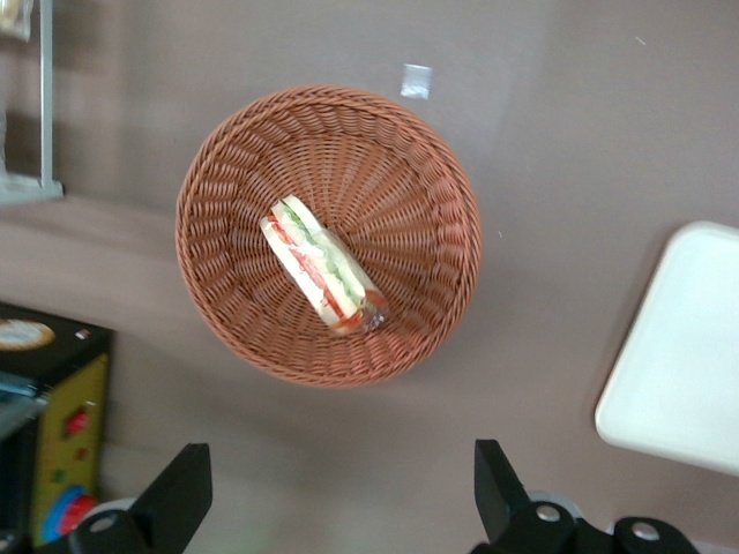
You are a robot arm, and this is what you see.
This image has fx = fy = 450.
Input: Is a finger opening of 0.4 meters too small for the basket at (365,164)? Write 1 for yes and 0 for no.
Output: 0
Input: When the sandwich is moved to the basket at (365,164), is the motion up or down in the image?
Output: up
